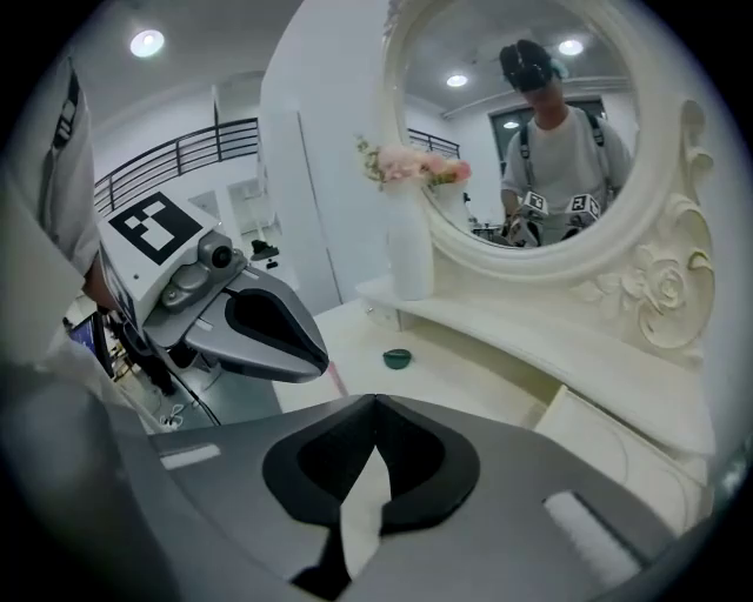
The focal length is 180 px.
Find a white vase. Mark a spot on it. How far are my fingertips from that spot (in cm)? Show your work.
Where the fingertips would meet: at (366, 387), depth ~ 10.7 cm
White vase: at (408, 239), depth ~ 34.2 cm
Ahead = object depth - fingertip depth = 34.2 - 10.7 = 23.5 cm
Right of the fingertips ~ 7.1 cm
Down from the fingertips ~ -18.3 cm
Total distance = sqrt(ahead**2 + right**2 + down**2) = sqrt(23.5**2 + 7.1**2 + (-18.3)**2) = 30.6 cm
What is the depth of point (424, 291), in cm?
35.8
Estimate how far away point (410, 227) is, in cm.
33.4
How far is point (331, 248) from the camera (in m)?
0.99
